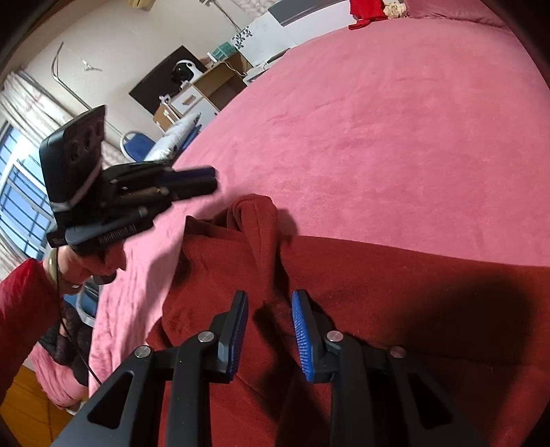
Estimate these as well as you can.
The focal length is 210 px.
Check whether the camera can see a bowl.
No.
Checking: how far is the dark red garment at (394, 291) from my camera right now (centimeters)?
~8.6 cm.
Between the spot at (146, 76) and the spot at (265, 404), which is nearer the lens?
The spot at (265, 404).
